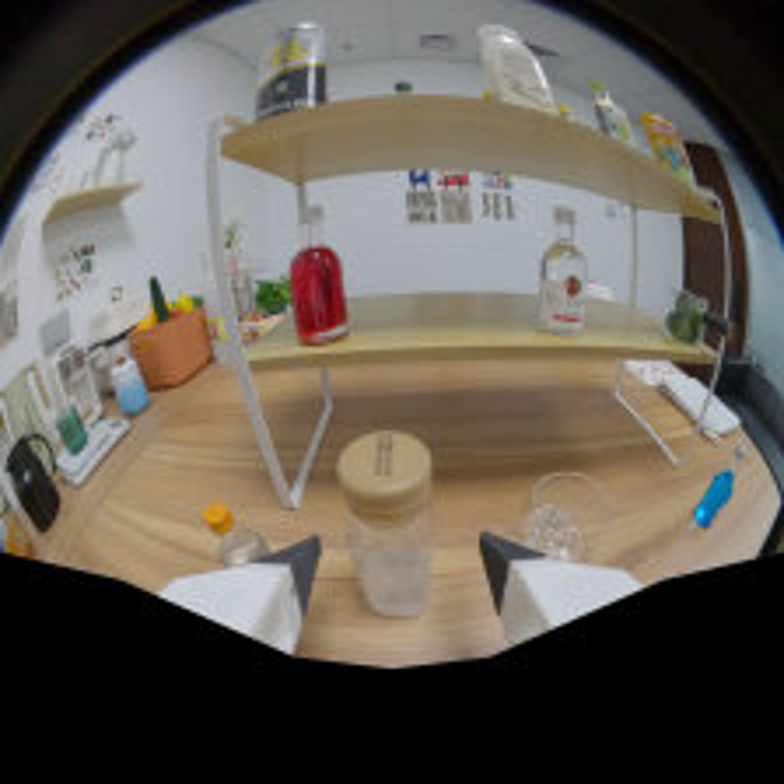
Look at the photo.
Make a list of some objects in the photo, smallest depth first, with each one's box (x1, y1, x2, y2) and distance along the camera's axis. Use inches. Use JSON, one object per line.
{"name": "clear jar with tan lid", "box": [336, 430, 434, 616], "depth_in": 4.4}
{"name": "small bottle with orange cap", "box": [203, 504, 270, 567], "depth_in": 6.3}
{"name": "clear glass liquor bottle", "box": [539, 206, 588, 336], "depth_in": 7.0}
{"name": "red liquid bottle", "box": [290, 206, 350, 346], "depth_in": 7.4}
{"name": "clear glass cup", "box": [514, 472, 612, 564], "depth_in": 8.0}
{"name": "orange basket", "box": [126, 308, 214, 388], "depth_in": 21.0}

